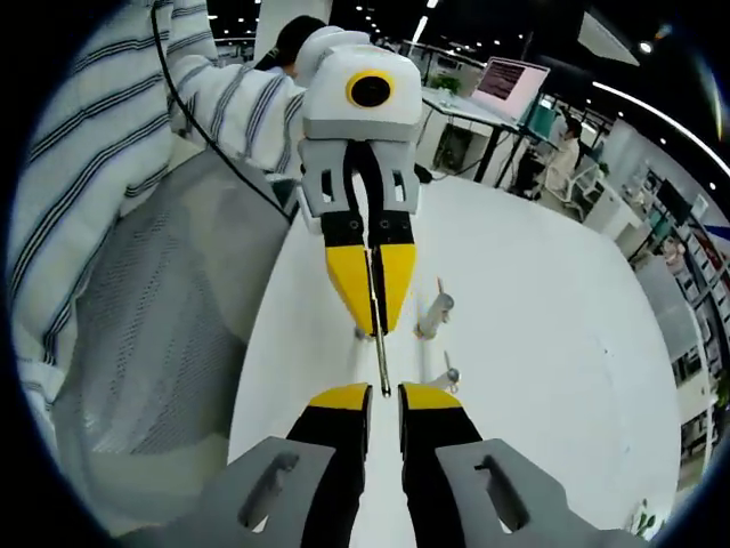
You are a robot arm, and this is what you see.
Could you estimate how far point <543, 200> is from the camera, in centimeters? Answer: 226.1 cm.
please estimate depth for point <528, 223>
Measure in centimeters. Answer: 50.2 cm.
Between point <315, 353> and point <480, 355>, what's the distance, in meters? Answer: 0.191 m.
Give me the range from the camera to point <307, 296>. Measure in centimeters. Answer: 27.6 cm.
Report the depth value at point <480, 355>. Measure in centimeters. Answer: 26.2 cm.
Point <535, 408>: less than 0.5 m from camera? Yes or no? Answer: Yes.
